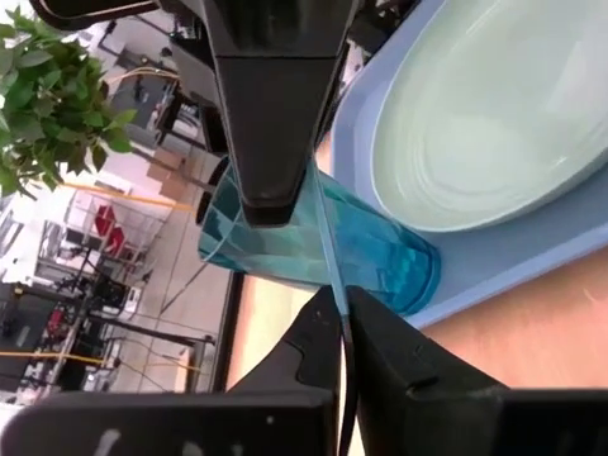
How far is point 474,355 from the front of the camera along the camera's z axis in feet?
0.82

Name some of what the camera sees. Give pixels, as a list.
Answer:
- handle [336,281]

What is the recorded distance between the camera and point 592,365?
0.19 metres

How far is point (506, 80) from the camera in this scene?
1.002 ft

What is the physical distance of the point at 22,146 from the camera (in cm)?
49.0

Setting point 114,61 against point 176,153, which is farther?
point 176,153

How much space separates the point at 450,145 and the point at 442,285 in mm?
118

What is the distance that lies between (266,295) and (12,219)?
4.46m

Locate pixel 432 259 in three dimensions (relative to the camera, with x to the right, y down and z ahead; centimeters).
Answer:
(9.4, 2.3, 29.7)

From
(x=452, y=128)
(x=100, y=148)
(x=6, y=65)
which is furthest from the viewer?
(x=100, y=148)

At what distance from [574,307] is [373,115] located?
324 millimetres

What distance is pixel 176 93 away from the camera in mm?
4785

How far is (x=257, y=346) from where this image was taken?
0.52m

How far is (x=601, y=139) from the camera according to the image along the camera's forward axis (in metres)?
0.22

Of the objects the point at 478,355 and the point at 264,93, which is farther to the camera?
the point at 478,355

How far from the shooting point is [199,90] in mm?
145

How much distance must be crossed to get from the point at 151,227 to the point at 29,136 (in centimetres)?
505.2

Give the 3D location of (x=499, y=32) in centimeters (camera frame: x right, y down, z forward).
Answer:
(15.7, -15.7, 32.7)
